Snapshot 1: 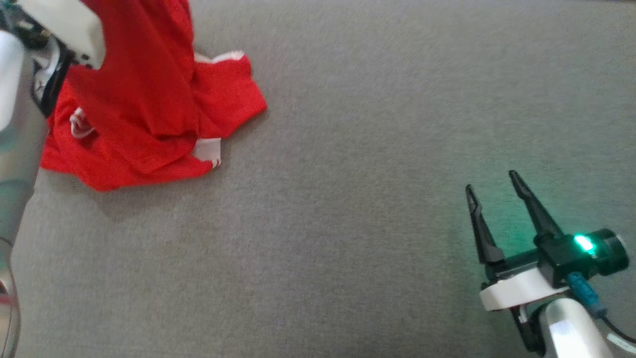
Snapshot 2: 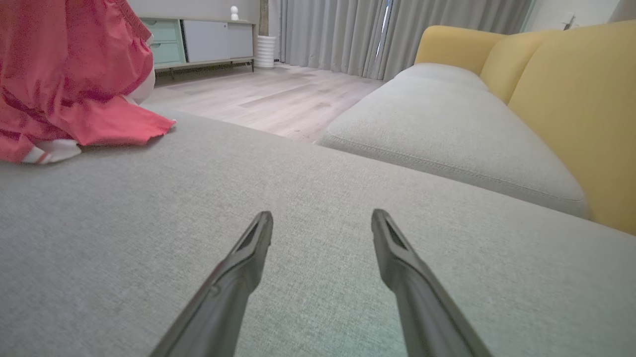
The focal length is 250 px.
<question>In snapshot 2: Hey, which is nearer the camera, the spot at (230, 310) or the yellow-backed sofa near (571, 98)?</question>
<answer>The spot at (230, 310).</answer>
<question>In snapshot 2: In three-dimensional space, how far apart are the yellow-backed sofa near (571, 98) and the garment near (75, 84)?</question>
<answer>107.3 cm.</answer>
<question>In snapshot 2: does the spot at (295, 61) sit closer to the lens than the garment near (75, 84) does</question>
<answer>No.</answer>
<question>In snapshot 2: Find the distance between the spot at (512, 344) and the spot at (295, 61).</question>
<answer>405.8 cm.</answer>
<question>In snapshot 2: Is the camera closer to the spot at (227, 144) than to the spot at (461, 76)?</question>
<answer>Yes.</answer>
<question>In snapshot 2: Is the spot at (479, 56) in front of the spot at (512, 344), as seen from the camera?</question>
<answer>No.</answer>
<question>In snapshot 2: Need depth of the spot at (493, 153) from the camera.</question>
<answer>47.9 cm.</answer>
